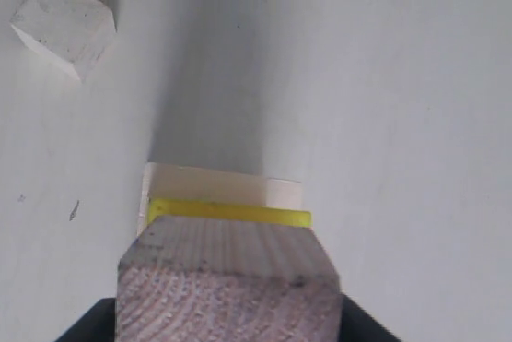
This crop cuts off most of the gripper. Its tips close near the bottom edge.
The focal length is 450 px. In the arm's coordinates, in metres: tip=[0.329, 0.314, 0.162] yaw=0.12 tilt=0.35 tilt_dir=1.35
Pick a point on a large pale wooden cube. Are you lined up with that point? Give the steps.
Large pale wooden cube: pixel (71, 32)
Where the gripper would land: (221, 330)
Gap right in the image: about -0.065 m
Gap up in the image: about 0.124 m
Image right, in the arm's axes = (cos(yaw), sin(yaw)) = (cos(0.12), sin(0.12)) = (0.993, 0.120)
Image up, in the arm's axes = (-sin(yaw), cos(yaw)) = (-0.120, 0.993)
Move = gap right * image right + gap up * image up = -0.065 * (0.993, 0.120) + 0.124 * (-0.120, 0.993) = (-0.079, 0.115) m
New position = tip + move = (0.329, 0.314) + (-0.079, 0.115) = (0.250, 0.429) m
Distance to move = sqrt((-0.079)^2 + 0.115^2) = 0.140 m
Lined up (within 0.02 m)? 0.140 >= 0.02, so no
